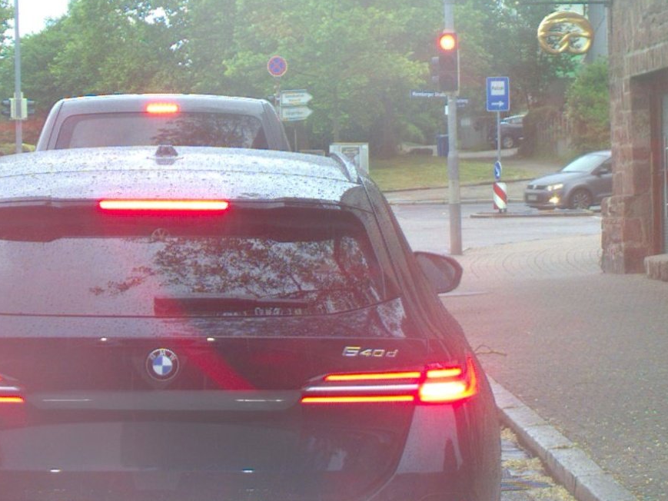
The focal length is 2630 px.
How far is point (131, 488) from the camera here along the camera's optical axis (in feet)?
21.7

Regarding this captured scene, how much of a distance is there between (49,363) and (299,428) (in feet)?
2.14

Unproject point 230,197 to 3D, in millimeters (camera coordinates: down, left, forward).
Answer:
(-133, 262, 6620)

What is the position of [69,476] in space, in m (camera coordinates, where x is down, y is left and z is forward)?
(0.57, 0.66, 6.61)

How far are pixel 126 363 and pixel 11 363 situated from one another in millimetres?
298

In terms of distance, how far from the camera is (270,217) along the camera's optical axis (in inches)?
262

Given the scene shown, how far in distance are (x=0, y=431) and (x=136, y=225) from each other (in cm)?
63

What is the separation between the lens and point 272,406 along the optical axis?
22.1ft

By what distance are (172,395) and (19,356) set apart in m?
0.40

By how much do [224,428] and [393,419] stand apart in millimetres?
428

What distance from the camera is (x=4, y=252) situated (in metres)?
6.64

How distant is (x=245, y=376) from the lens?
6.61 metres

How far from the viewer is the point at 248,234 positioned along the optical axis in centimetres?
661

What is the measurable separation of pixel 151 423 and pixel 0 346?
1.40 feet

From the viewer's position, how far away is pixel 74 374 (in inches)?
260

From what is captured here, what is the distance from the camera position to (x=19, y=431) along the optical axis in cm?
659

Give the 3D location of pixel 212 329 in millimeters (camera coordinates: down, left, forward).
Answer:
(197, 305, 6622)

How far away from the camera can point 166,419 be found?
21.7ft
